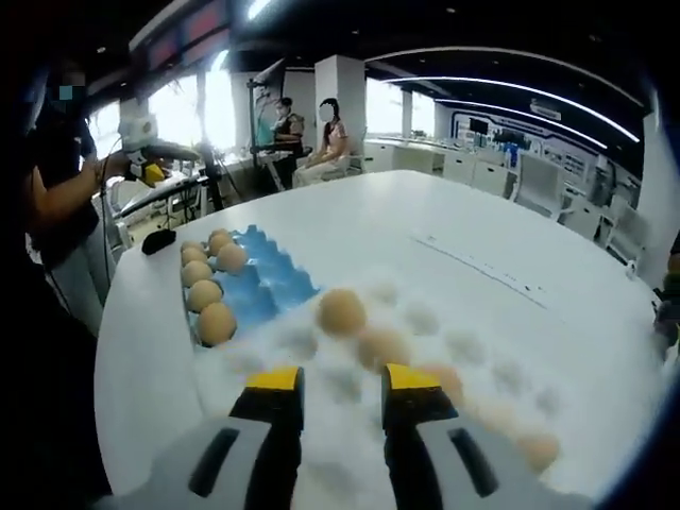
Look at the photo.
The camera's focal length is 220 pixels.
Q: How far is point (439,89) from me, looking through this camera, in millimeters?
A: 4744 millimeters
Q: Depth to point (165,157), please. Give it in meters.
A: 0.316 meters
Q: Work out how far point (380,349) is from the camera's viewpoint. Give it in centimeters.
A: 15.5 centimeters
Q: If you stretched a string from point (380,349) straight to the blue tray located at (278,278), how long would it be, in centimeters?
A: 15.9 centimeters
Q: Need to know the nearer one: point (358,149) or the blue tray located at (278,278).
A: The blue tray located at (278,278)
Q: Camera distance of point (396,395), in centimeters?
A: 7.6 centimeters
